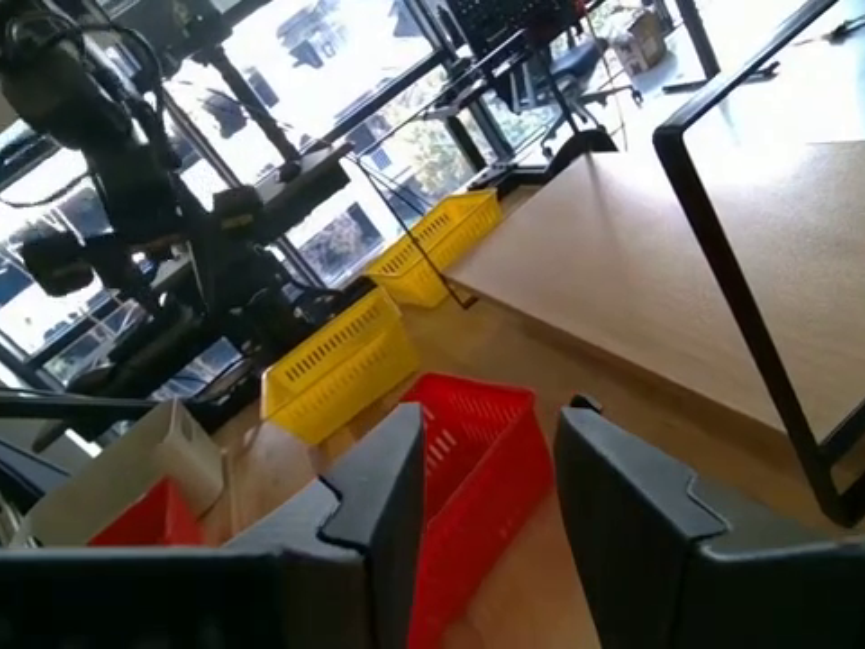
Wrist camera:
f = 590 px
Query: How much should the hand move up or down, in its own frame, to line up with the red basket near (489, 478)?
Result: Down: 12.3 cm
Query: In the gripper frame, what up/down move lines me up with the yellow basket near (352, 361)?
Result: Down: 15.8 cm
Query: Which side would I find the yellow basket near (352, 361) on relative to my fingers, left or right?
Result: Left
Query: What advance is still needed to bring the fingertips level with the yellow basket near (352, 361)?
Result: Around 38.4 cm
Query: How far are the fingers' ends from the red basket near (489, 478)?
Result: Around 20.0 cm
